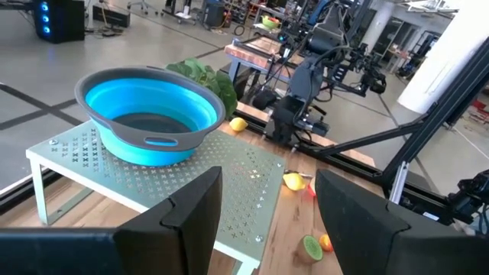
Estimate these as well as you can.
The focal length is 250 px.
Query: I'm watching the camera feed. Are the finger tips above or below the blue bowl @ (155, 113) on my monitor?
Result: In the image, the finger tips are below the blue bowl @ (155, 113).
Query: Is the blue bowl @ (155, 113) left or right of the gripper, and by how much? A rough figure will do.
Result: To line the gripper up with the blue bowl @ (155, 113), it needs to move 17 centimetres to the left.
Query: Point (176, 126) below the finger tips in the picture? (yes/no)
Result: No.
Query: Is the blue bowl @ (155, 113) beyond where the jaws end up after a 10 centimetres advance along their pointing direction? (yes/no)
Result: Yes
